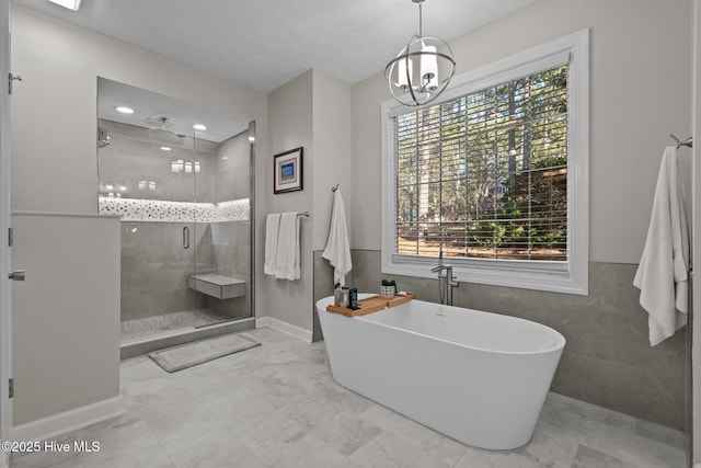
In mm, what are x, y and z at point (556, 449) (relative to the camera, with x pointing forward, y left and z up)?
(1660, -1041, -1088)

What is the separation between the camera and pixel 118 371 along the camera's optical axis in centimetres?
198

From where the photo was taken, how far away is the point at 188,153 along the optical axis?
3896 millimetres

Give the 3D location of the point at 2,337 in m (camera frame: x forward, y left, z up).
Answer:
(1.33, 1.41, -0.42)

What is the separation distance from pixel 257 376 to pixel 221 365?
0.40 meters

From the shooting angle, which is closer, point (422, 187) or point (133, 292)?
point (422, 187)

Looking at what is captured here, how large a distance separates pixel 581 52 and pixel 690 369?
193 centimetres

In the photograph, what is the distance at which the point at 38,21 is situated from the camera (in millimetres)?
2422

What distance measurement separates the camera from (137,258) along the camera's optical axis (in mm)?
3760

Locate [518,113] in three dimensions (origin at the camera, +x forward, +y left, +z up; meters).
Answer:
(2.42, -1.24, 0.89)

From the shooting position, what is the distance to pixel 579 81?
82.5 inches

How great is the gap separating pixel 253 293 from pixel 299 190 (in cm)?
132

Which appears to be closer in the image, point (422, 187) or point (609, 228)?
point (609, 228)

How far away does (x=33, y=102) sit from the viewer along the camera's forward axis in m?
2.39

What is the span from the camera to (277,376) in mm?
2512

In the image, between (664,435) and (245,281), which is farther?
(245,281)

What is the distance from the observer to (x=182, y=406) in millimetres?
2090

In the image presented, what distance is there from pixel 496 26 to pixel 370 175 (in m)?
1.59

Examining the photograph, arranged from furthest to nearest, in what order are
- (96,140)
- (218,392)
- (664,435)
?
(96,140) > (218,392) > (664,435)

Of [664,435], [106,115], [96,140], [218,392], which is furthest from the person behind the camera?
[106,115]

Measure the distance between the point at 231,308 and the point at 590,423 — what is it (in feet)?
11.0

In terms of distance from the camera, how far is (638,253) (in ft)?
6.28

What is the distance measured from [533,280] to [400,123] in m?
1.83
